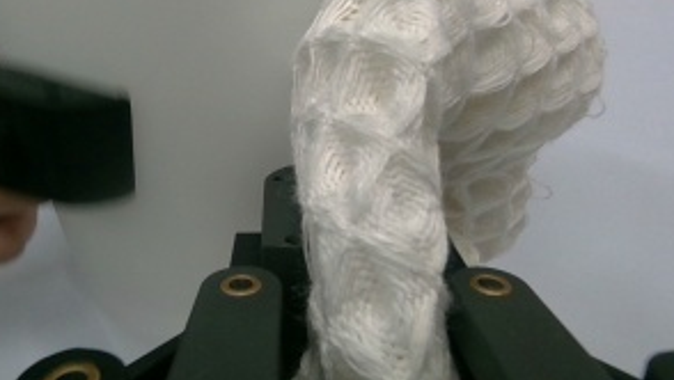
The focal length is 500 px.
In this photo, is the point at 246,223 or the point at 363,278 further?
the point at 246,223

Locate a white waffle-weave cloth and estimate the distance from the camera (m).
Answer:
(429, 156), 0.075 m

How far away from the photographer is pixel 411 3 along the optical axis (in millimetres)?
76

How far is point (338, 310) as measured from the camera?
0.228 feet

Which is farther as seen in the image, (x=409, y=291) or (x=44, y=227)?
(x=44, y=227)

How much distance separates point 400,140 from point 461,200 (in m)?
0.05

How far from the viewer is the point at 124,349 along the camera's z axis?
20.4 centimetres

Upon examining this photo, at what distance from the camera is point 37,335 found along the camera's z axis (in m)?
0.22

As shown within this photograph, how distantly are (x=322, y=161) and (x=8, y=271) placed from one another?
0.25m

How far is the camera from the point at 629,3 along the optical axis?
0.33 metres

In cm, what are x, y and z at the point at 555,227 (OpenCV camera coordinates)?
(9.0, 1.6, 21.5)

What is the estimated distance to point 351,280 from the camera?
69 millimetres

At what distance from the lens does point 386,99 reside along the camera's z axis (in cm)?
7.3

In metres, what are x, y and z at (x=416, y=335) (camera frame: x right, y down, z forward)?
(0.010, 0.019, 0.067)

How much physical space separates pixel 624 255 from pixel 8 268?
11.40 inches

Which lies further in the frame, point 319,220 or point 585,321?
point 585,321

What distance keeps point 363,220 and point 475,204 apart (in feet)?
0.21

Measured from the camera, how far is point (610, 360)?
173mm
